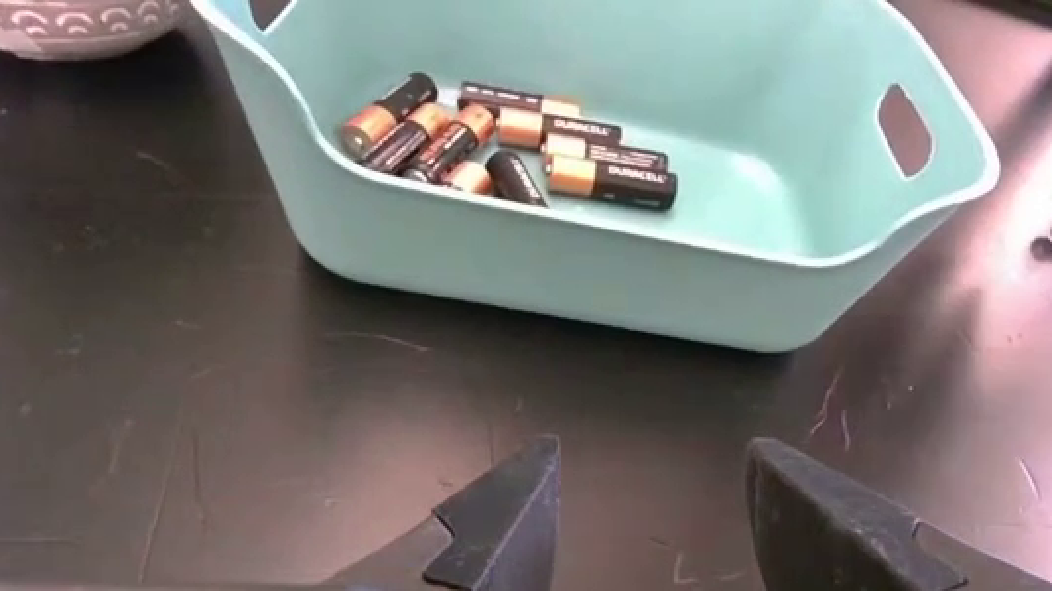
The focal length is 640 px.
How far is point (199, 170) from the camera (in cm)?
24.9
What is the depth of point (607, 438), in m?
0.21
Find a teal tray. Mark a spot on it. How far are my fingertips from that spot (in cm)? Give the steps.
Where the fingertips would meet: pixel (658, 474), depth: about 11.0 cm
Teal tray: pixel (753, 217), depth: about 28.0 cm
Ahead = object depth - fingertip depth = 28.0 - 11.0 = 17.0 cm
Right of the fingertips: about 5.8 cm
Down from the fingertips: about -8.3 cm
Distance = sqrt(ahead^2 + right^2 + down^2) = sqrt(17.0^2 + 5.8^2 + (-8.3)^2) = 19.8 cm
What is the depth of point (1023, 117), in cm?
41.1
